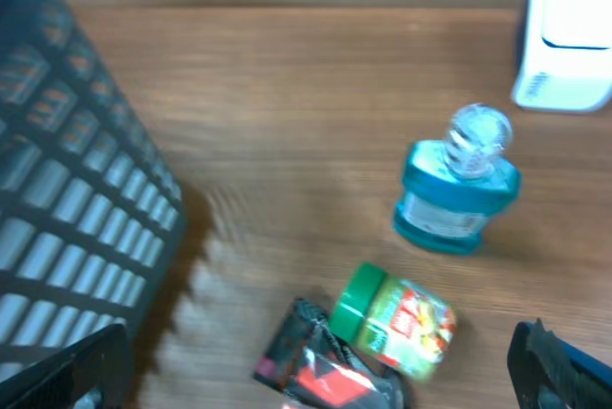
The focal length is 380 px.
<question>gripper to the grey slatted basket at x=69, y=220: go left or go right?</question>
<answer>left</answer>
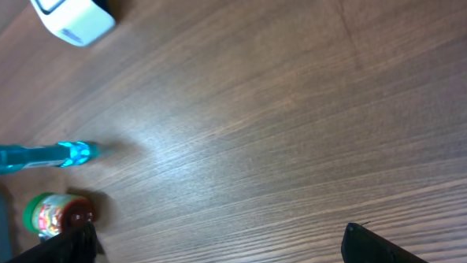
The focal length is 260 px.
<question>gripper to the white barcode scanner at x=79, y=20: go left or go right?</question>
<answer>left</answer>
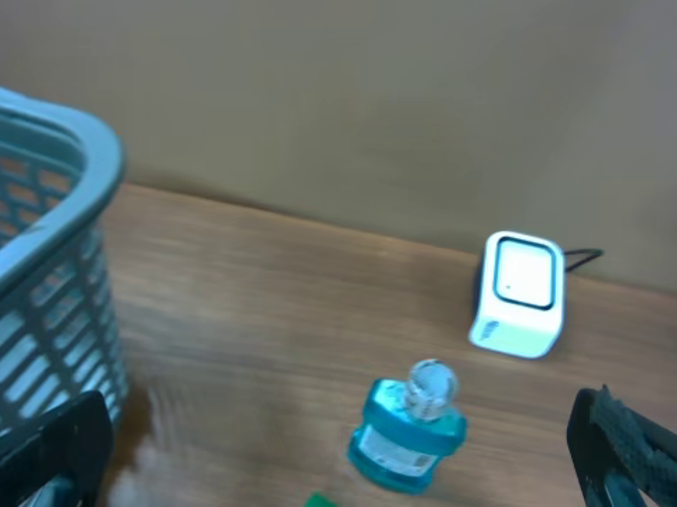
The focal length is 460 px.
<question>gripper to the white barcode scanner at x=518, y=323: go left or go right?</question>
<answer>right</answer>
